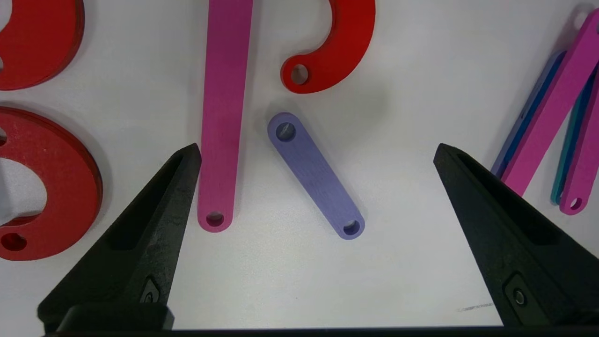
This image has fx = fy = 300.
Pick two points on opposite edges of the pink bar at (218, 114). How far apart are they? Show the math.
Real size: about 1.8 cm
Endpoints: (203, 114), (241, 116)
Apparent size = sqrt((241 - 203)^2 + (116 - 114)^2) = 38 px
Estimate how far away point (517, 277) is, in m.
0.077
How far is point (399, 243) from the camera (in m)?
0.199
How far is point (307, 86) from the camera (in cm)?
14.6
